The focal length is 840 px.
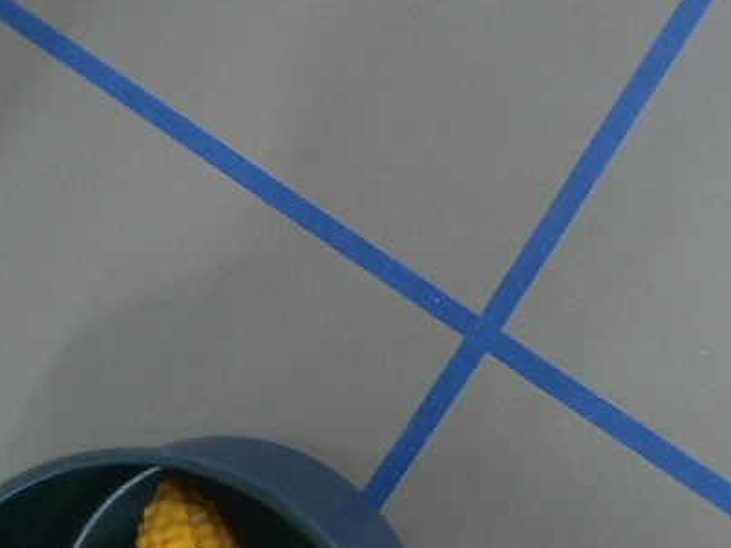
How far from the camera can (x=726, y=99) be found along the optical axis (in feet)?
1.030

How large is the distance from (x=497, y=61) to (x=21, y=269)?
0.217 meters

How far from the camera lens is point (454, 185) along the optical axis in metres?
0.333

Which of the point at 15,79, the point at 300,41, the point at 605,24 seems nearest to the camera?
the point at 605,24

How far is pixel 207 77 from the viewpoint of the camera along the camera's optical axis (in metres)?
0.356

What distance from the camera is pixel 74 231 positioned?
363mm

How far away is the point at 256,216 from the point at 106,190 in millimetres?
66

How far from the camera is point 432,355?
33.0cm

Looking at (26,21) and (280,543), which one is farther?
(26,21)

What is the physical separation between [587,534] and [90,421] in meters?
0.205

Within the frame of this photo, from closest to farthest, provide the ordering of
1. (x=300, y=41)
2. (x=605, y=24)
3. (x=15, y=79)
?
1. (x=605, y=24)
2. (x=300, y=41)
3. (x=15, y=79)

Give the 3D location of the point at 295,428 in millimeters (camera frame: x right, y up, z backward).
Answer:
(-28, -62, -339)

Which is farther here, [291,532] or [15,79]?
[15,79]

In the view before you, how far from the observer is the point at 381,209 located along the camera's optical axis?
338 mm

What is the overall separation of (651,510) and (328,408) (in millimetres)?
130

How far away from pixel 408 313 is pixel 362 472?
65 millimetres

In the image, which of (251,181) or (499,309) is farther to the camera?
(251,181)

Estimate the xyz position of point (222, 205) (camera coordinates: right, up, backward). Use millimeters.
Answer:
(-59, 28, -351)

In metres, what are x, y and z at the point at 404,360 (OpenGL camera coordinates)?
(0.016, -0.034, -0.332)

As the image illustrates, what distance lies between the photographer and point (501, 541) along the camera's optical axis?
0.320 m

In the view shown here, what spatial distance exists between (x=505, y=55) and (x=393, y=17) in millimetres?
48

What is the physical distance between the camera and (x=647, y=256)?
0.316 meters

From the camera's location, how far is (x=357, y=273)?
338mm
